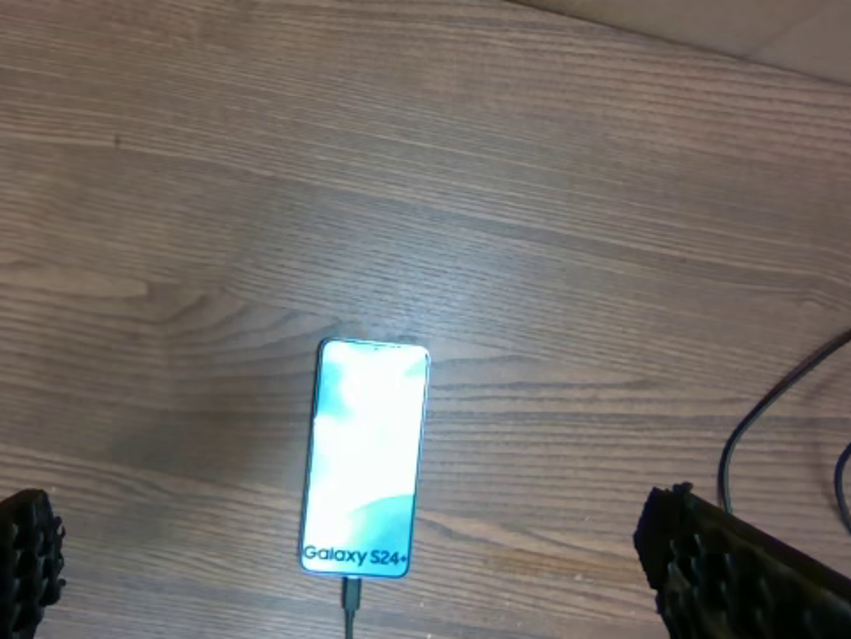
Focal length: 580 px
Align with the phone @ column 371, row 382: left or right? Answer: right
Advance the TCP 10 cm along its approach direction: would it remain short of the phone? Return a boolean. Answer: true
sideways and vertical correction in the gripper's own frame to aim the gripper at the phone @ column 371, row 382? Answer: 2.0 cm right, 13.8 cm down
